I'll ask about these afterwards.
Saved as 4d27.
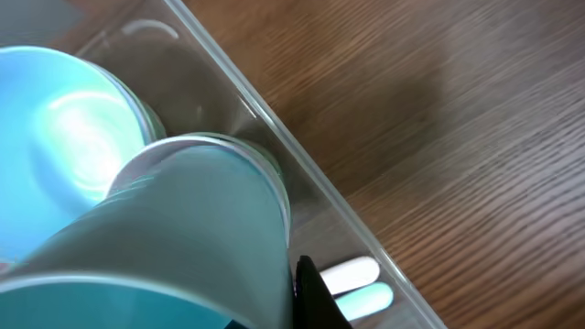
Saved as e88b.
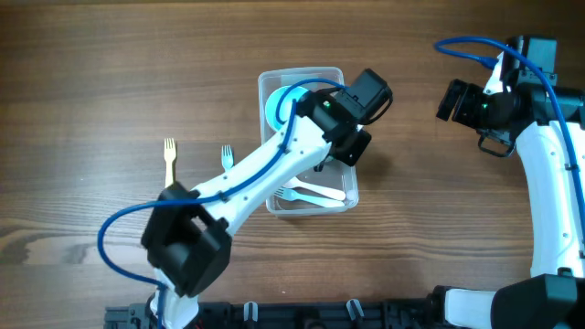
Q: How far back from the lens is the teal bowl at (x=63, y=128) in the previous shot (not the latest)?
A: 205mm.
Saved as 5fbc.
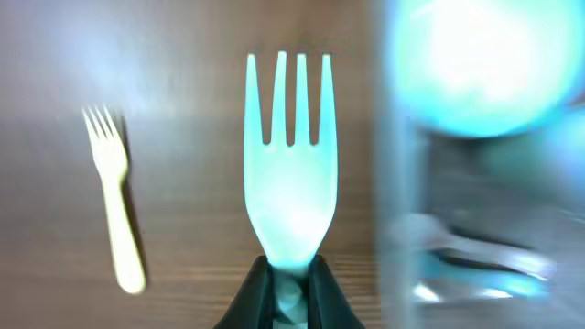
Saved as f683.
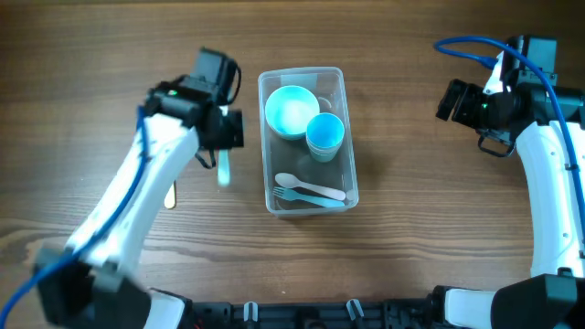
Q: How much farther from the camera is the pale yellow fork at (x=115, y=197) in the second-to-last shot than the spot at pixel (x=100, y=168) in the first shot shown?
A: 36mm.
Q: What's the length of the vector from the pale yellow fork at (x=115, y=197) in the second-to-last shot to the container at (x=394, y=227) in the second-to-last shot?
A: 242mm.
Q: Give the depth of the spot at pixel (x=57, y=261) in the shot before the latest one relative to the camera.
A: 262mm.
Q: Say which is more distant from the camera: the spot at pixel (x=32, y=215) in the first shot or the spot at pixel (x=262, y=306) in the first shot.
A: The spot at pixel (x=32, y=215) in the first shot.
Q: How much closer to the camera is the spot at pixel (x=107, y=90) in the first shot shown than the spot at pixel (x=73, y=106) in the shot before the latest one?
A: 46mm.
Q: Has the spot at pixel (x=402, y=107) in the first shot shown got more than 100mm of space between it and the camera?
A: Yes.
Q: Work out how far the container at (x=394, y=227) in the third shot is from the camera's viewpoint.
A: 263mm.
